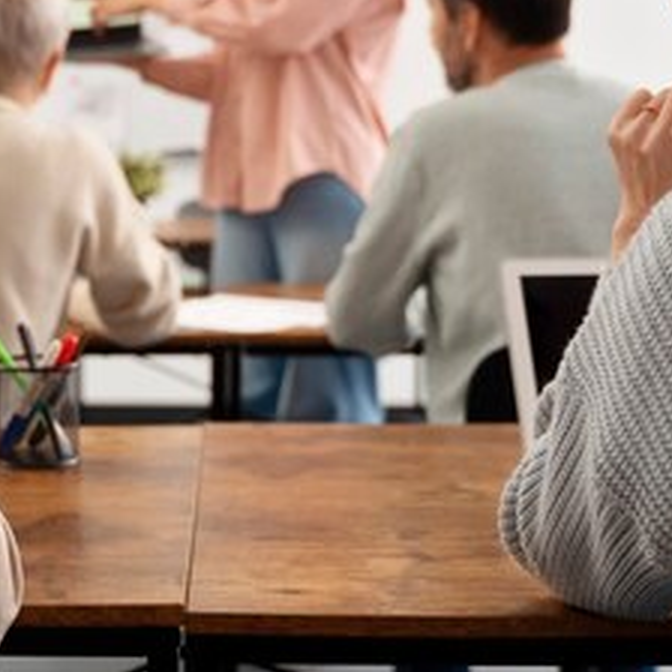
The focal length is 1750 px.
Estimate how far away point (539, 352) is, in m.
1.918
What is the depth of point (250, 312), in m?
3.215
